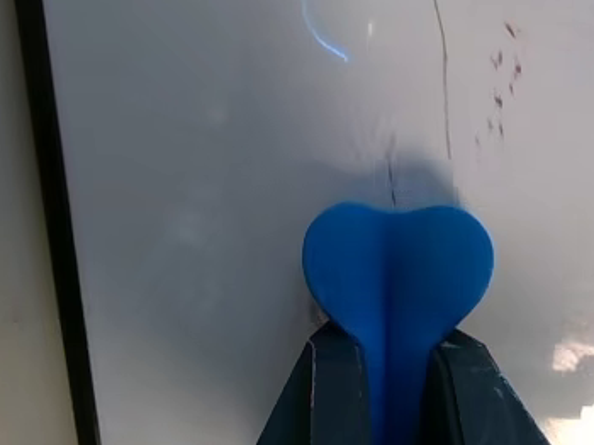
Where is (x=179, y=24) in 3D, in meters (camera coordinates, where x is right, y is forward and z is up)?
(-0.021, 0.123, 0.035)

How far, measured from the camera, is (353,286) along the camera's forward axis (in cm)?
10.9

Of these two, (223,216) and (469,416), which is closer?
(469,416)

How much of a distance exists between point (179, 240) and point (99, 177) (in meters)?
0.019

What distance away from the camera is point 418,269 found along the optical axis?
0.110 meters

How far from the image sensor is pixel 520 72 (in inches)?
4.74

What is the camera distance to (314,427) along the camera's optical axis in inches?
3.39

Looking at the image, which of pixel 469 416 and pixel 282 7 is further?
pixel 282 7

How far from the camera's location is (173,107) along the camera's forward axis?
12.6cm

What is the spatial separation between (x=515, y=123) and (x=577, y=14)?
0.069 ft

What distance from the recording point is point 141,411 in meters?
0.137

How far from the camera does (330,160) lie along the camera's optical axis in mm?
126

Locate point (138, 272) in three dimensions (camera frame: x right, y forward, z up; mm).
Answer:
(-31, 132, -10)

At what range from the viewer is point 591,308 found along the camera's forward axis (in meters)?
0.126

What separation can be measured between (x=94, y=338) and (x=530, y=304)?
0.284 feet

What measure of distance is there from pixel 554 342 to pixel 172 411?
7.9 centimetres

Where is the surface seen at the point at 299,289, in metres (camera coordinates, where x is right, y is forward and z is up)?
(0.001, 0.131, -0.013)

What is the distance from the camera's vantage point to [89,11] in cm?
12.4

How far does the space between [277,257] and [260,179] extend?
1.5 cm
